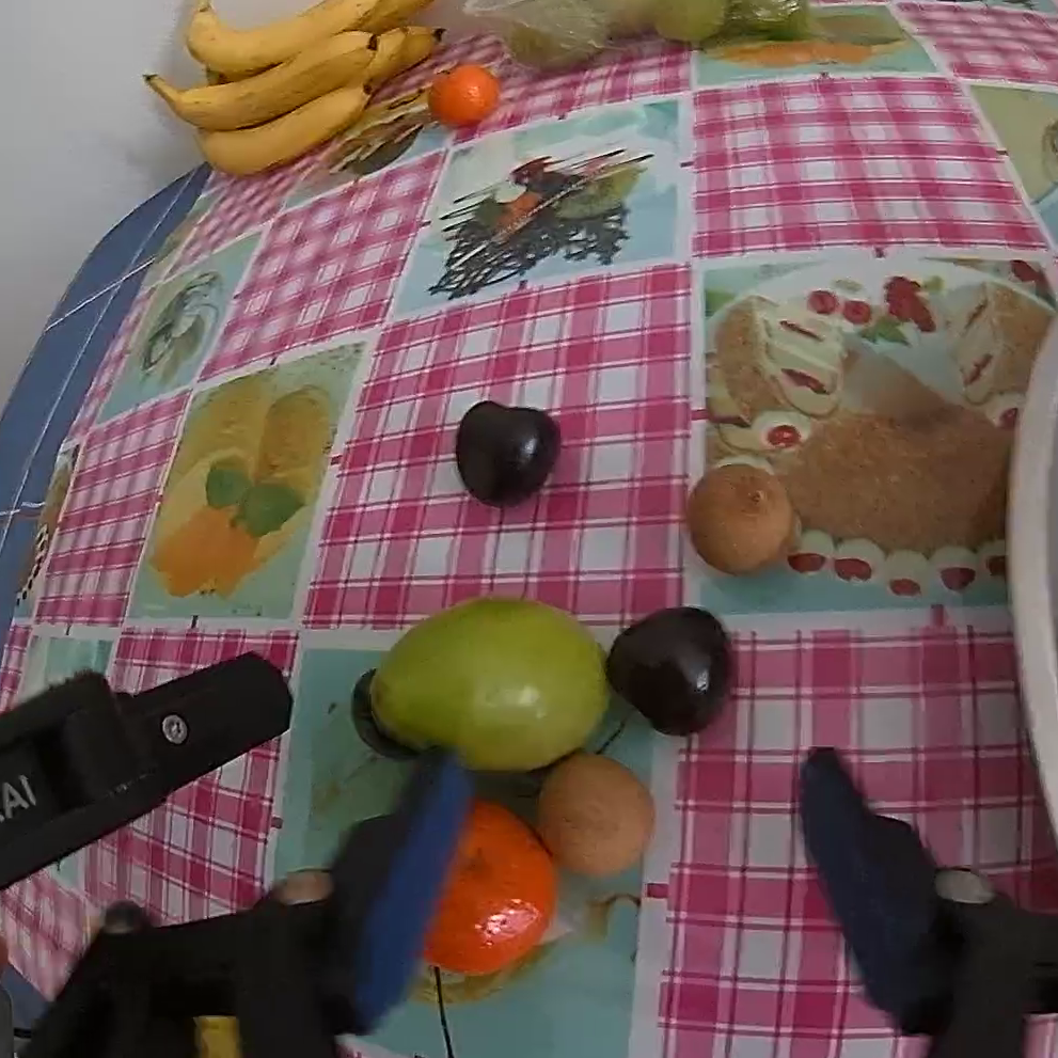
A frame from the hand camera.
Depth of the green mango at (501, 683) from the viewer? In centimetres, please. 12.3
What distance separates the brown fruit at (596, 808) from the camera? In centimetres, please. 12.8
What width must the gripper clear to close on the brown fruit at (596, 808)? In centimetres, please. 2.4
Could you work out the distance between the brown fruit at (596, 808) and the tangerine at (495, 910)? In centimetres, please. 3.0
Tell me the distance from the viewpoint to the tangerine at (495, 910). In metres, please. 0.119
